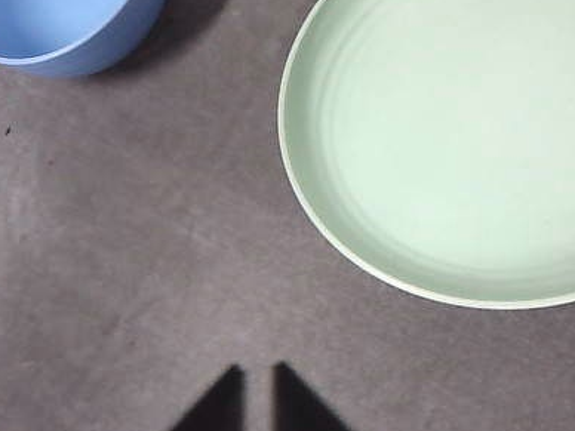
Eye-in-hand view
Q1. the 3d offset from hand to the green plate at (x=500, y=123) in hand frame
A1. 0.114m to the right / 0.003m up / 0.206m forward

